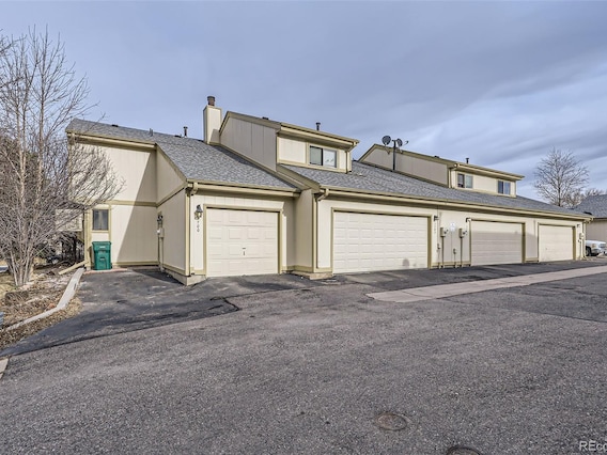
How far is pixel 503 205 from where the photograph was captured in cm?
1583

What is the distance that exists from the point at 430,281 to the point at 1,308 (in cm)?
1128

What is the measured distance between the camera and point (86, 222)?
13.1 metres

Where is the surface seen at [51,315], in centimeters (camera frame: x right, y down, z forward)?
(-504, 176, 636)

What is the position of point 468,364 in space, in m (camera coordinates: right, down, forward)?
(1.98, 1.64, 3.75)

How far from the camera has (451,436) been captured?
2.42 meters

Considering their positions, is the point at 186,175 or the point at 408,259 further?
the point at 408,259

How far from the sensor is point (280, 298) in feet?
25.3

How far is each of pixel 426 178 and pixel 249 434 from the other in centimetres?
1963

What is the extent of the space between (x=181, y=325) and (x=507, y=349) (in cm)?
521

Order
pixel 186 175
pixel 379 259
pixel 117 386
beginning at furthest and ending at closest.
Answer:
pixel 379 259 → pixel 186 175 → pixel 117 386

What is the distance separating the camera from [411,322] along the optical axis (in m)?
5.63

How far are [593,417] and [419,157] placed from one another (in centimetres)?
1928

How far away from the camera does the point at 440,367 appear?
367cm

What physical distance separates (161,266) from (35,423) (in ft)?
35.0

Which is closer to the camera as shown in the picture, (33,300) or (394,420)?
(394,420)

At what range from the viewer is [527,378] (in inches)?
133

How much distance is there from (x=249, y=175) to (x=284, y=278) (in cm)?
397

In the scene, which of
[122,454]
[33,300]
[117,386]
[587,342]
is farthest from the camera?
[33,300]

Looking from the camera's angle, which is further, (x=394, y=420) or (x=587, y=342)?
(x=587, y=342)

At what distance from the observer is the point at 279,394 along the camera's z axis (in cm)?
314

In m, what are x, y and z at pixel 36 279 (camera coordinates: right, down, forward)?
(-8.87, 1.72, 10.57)

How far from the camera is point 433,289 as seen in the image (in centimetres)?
877
